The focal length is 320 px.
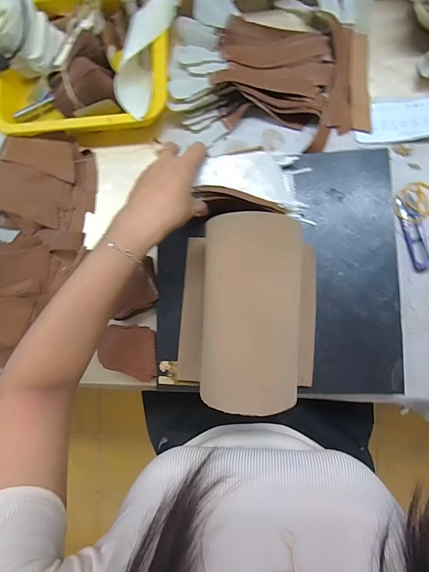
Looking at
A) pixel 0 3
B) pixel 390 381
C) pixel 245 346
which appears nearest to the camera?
pixel 245 346

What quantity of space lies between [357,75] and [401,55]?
0.068m

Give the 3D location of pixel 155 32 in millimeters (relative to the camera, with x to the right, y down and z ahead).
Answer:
(-78, -336, 450)

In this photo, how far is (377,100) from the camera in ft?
1.470

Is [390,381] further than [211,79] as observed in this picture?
No

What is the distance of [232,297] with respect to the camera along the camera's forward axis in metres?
0.308

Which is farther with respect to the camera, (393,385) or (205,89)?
(205,89)

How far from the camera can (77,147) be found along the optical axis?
47.6 centimetres

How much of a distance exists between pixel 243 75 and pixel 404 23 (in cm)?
22.4

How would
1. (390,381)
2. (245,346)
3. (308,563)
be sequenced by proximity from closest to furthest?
(308,563) → (245,346) → (390,381)

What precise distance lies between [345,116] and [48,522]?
534mm

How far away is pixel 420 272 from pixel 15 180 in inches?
21.99

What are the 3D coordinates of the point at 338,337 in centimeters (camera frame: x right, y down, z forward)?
(15.3, 6.5, 39.4)

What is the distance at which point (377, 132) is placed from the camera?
1.421ft

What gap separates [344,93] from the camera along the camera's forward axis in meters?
0.439

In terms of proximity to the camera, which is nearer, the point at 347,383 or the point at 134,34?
the point at 347,383

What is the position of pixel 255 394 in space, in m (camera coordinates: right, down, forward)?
(0.037, 0.099, 0.288)

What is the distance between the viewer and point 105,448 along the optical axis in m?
1.194

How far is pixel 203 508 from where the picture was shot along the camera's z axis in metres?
0.217

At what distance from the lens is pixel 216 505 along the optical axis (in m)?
0.221

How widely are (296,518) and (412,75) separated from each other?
1.732 ft

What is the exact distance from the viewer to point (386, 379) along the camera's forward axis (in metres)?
0.383

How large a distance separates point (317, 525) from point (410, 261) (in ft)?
1.080
